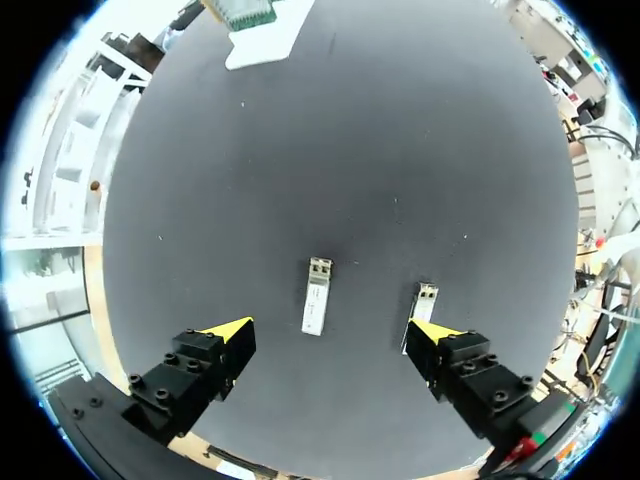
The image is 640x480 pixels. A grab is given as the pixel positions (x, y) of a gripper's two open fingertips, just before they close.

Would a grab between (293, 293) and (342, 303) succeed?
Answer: Yes

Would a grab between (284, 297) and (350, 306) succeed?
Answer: Yes

